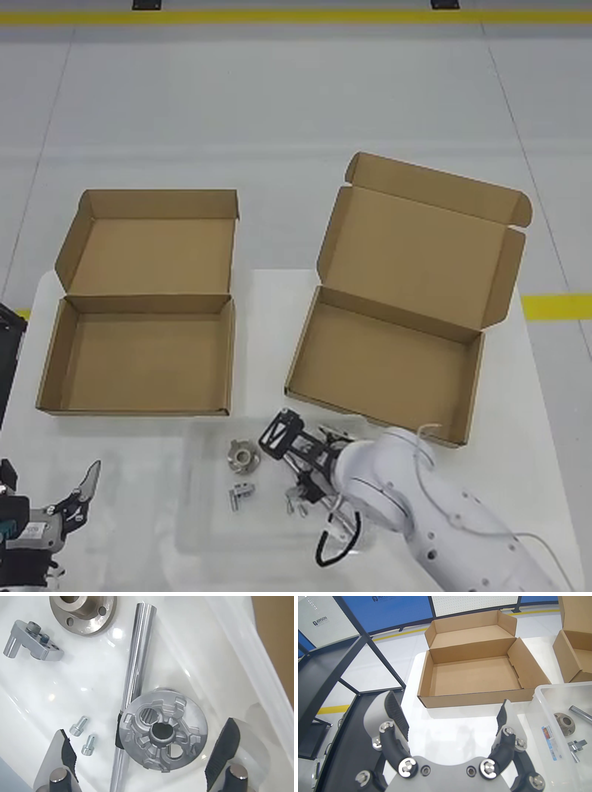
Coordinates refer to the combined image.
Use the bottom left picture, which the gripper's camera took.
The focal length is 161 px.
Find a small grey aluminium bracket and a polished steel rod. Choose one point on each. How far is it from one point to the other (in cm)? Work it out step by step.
Small grey aluminium bracket: at (32, 642), depth ≈ 13.8 cm
Polished steel rod: at (136, 677), depth ≈ 15.3 cm
Offset in the image plane ≈ 9.6 cm
Depth offset = 15.3 − 13.8 = 1.5 cm
Distance = √(offset in the image plane² + depth offset²) = √(9.6² + 1.5²) = 9.7 cm
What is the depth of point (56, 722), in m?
0.182
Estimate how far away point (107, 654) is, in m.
0.151
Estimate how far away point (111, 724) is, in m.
0.176
